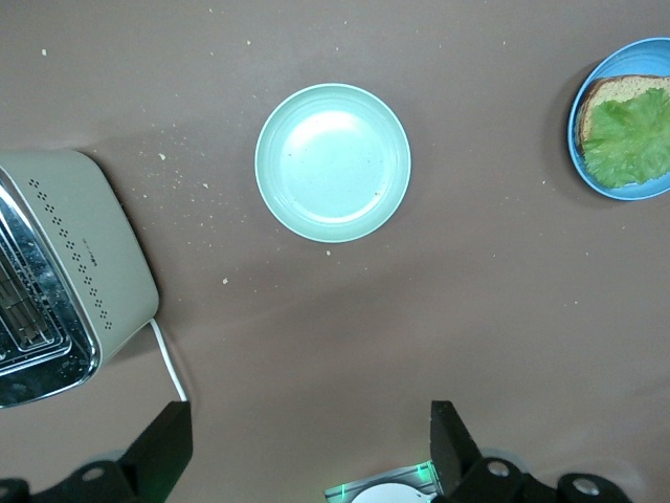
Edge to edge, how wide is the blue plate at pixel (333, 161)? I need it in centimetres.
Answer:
Around 19.6 cm
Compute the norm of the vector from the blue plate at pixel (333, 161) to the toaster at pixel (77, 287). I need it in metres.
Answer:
Around 0.322 m
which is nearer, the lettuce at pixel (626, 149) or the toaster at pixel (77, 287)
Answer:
The toaster
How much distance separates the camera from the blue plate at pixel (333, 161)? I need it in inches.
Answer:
Around 20.8 in
